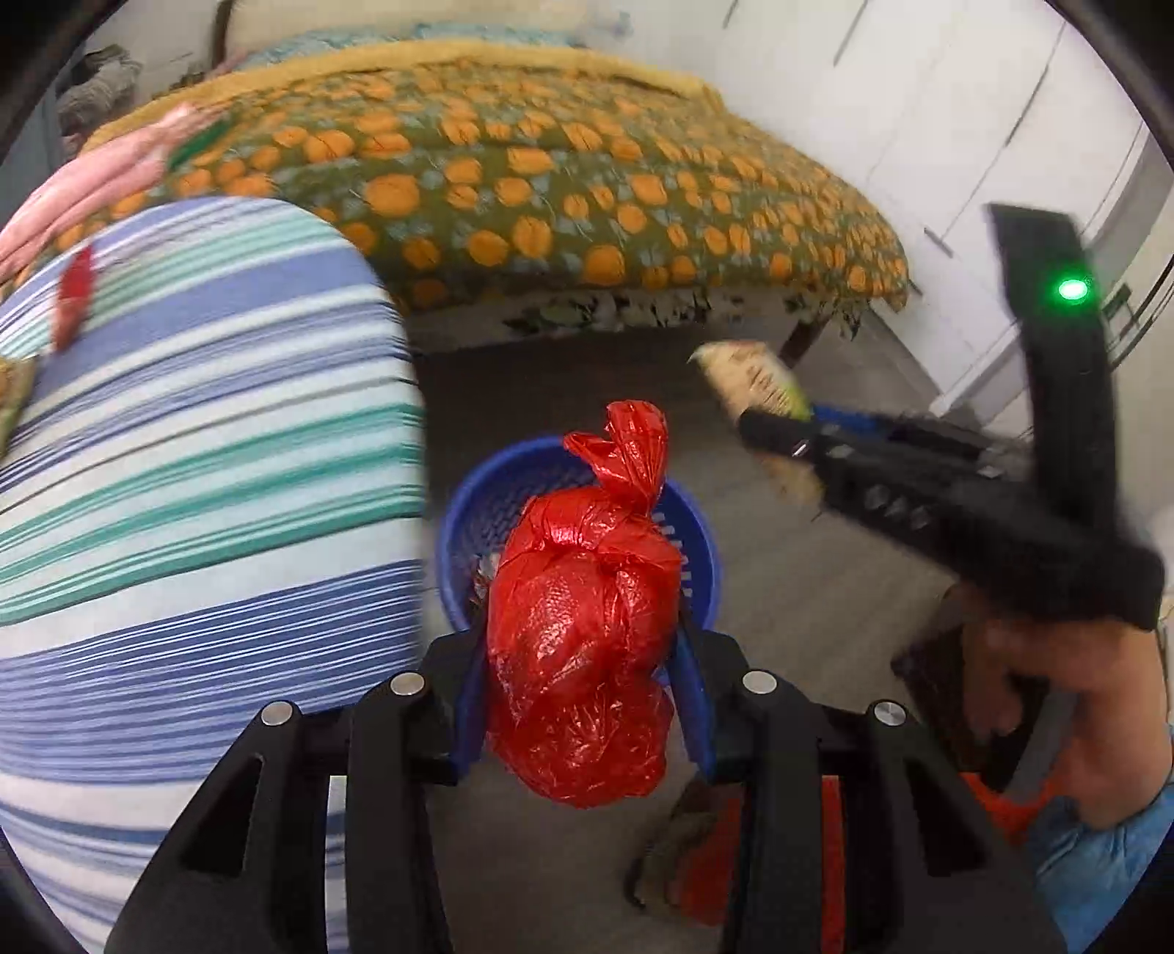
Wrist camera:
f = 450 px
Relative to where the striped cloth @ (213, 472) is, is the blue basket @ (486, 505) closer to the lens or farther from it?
farther
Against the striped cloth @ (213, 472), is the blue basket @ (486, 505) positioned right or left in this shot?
right
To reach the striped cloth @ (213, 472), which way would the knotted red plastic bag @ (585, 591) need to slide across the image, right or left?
left
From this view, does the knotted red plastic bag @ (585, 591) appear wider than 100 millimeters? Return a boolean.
false
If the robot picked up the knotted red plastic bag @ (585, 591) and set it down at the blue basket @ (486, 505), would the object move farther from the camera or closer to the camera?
farther
